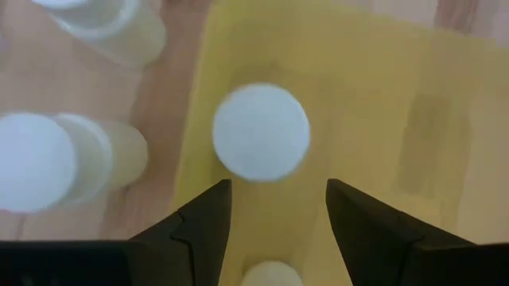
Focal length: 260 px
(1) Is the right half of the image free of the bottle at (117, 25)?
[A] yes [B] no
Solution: [A] yes
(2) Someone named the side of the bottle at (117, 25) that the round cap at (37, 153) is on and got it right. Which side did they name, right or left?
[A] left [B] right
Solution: [A] left
